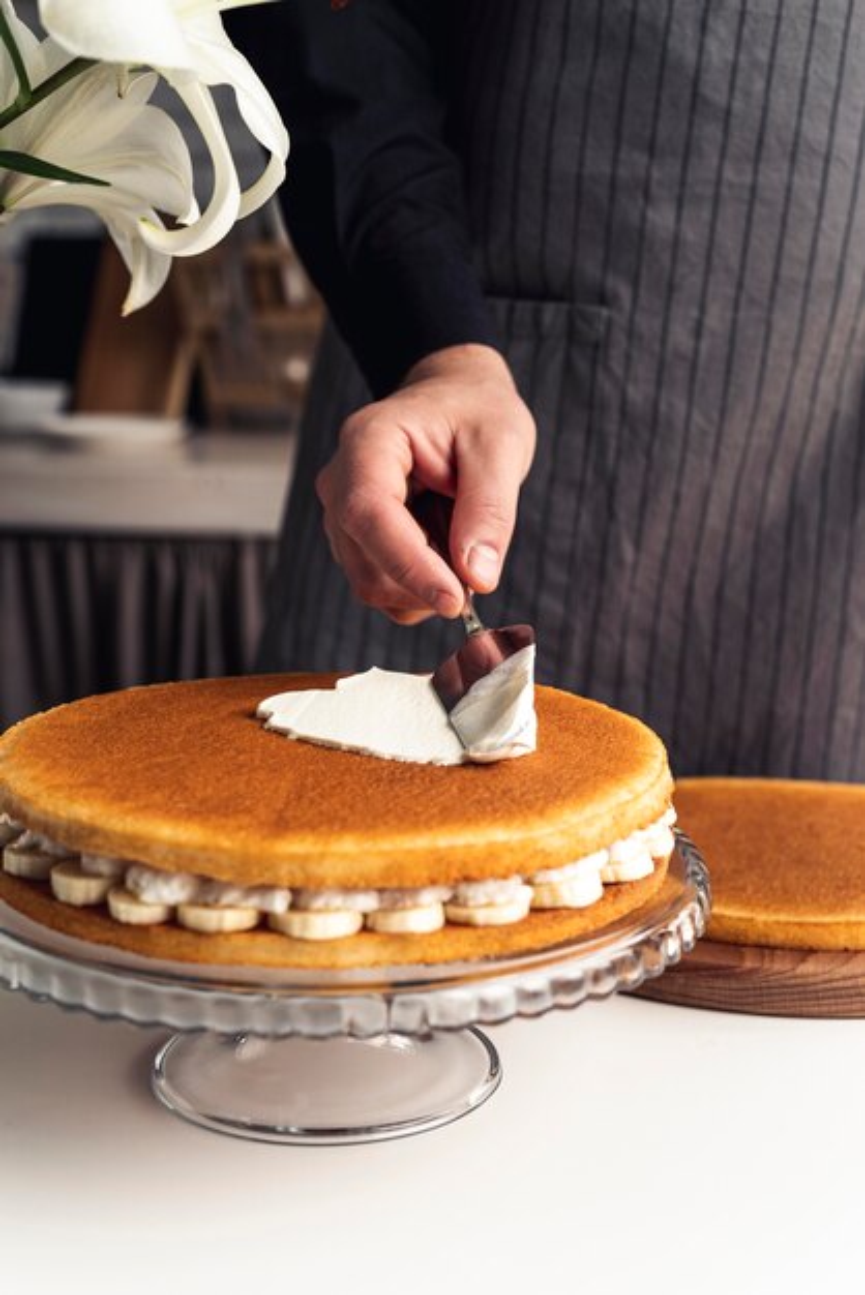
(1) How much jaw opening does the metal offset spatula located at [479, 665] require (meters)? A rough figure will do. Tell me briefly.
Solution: Somewhere near 0.04 m.
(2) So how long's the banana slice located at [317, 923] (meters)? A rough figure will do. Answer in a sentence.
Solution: My estimate is 0.03 m.
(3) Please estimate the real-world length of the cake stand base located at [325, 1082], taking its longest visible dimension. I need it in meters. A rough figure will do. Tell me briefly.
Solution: around 0.13 m
